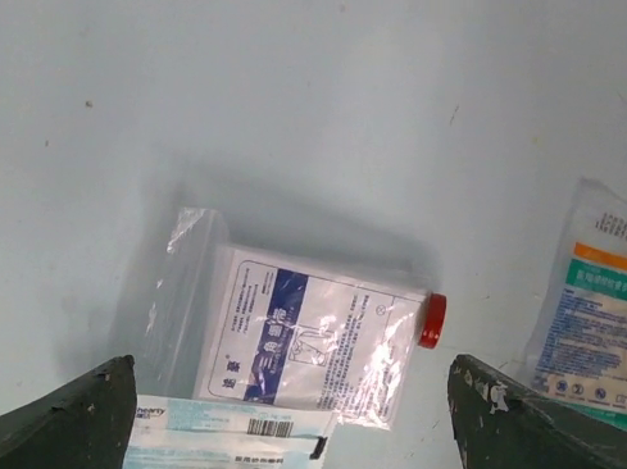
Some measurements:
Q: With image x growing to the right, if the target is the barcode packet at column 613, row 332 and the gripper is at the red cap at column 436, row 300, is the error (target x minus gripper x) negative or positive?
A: positive
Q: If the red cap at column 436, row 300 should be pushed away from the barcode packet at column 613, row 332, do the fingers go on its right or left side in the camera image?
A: right
